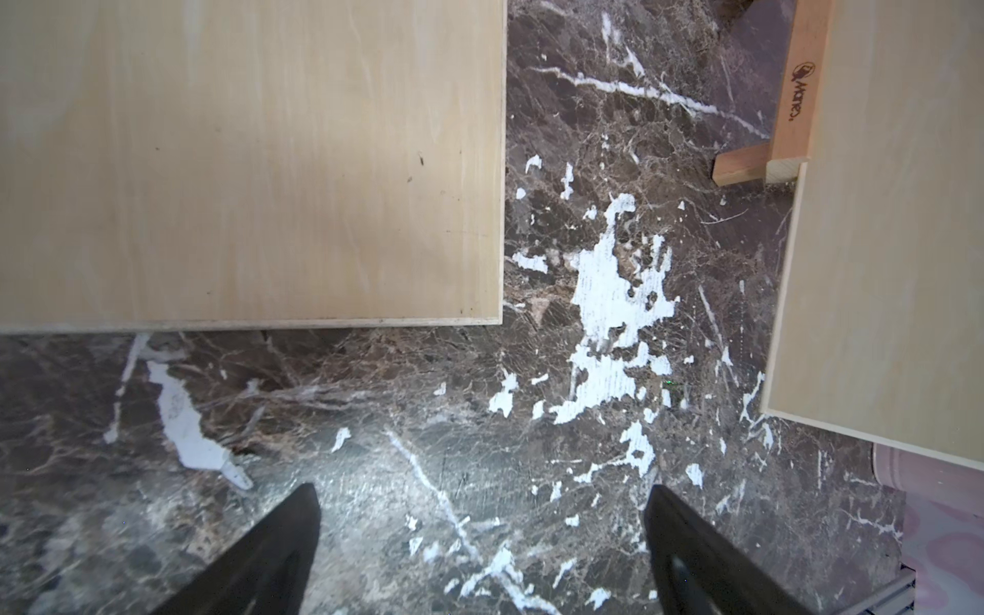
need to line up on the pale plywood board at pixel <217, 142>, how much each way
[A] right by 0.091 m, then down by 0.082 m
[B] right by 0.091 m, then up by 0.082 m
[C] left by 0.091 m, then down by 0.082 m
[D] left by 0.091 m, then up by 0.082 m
D

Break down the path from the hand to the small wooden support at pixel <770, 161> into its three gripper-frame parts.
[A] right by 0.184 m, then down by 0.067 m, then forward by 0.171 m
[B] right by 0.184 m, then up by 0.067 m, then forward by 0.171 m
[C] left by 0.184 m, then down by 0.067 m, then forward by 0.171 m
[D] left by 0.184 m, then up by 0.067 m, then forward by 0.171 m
B

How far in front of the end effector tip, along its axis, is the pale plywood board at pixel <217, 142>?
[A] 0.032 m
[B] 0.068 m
B

